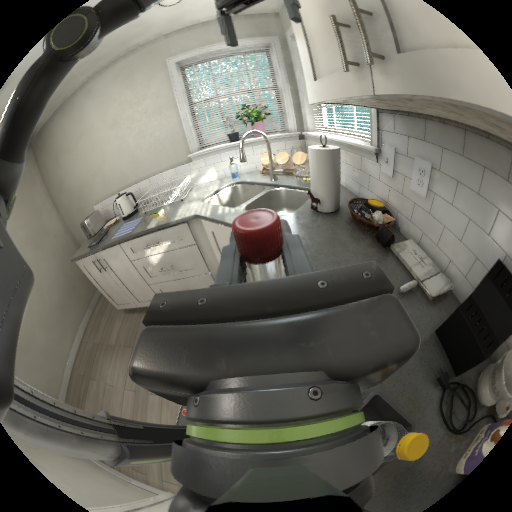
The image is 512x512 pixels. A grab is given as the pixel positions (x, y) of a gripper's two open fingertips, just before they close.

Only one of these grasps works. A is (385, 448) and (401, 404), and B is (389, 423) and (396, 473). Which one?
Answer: B

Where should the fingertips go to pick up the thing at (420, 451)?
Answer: [[391, 466], [411, 423]]

